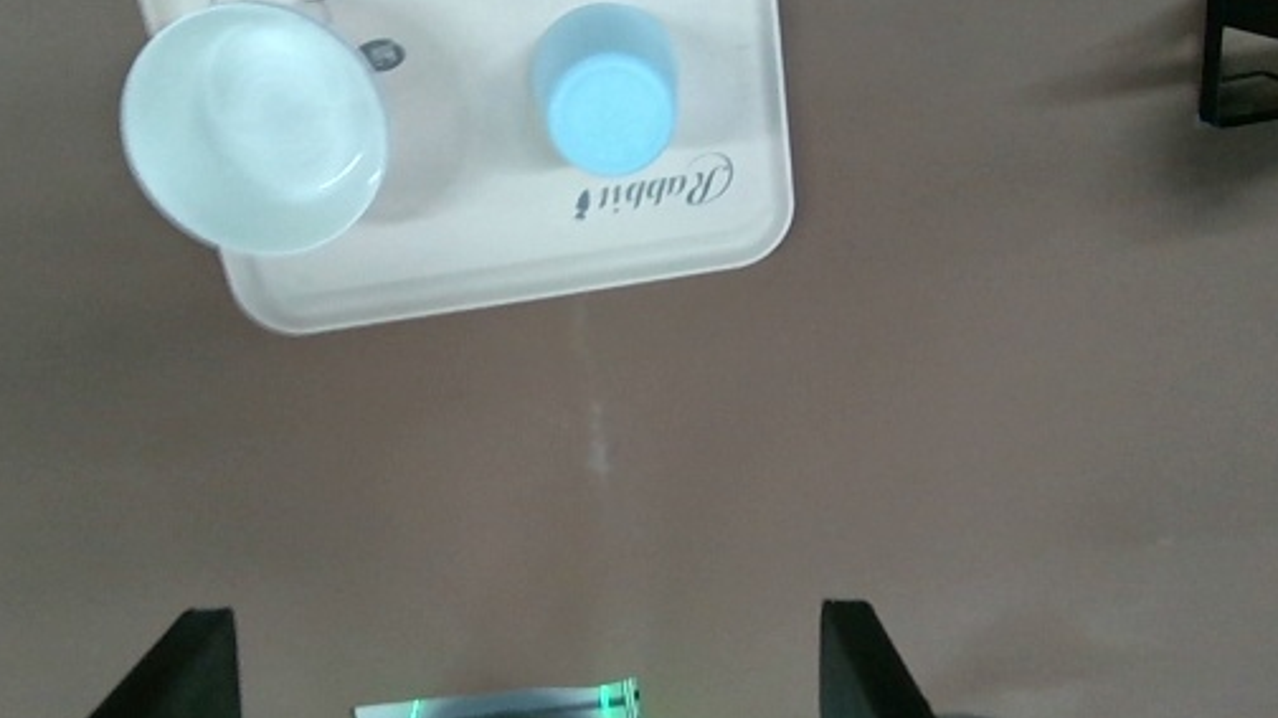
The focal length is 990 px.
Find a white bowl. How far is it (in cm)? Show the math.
Position in the image: (257, 128)
Edge pixels: (122, 128), (386, 128)
Size in pixels = 386 - 122 = 264 px
Physical size ≈ 12.0 cm
Depth = focal length × physical size / size in pixels = 990 × 12.0 / 264 = 45.0 cm
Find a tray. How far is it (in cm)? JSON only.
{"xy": [716, 11], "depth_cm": 49.5}
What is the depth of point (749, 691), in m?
0.666
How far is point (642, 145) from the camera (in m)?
0.430
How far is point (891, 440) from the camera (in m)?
0.595
